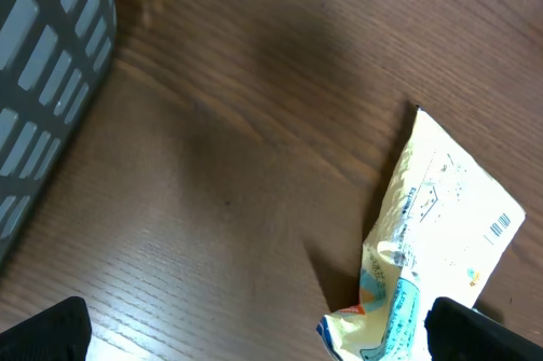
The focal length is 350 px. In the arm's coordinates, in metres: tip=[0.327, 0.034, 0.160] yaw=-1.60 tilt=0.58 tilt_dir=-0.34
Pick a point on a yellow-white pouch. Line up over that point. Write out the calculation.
Yellow-white pouch: at (450, 220)
Going straight down, the gripper lands at: (209, 259)
Gap right in the picture: about 0.166 m
Gap up in the picture: about 0.030 m
Picture right, in the arm's axes = (cos(yaw), sin(yaw)) = (cos(-1.60), sin(-1.60)) = (-0.029, -1.000)
Picture up, in the arm's axes = (-sin(yaw), cos(yaw)) = (1.000, -0.029)
Move = gap right * picture right + gap up * picture up = 0.166 * (-0.029, -1.000) + 0.030 * (1.000, -0.029) = (0.025, -0.167) m
Goal = tip + move = (0.327, 0.034) + (0.025, -0.167) = (0.352, -0.133) m
Distance to move = sqrt(0.025^2 + (-0.167)^2) = 0.169 m
Already lined up (within 0.02 m)? 0.169 >= 0.02, so no
